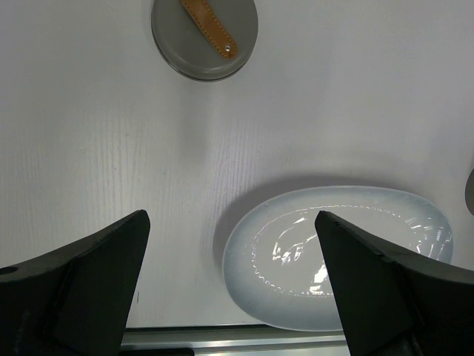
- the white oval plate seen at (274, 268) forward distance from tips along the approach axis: 3 inches
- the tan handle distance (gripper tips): 9 inches
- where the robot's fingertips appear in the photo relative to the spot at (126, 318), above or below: above
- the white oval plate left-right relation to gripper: right
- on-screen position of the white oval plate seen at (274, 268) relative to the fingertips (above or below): below
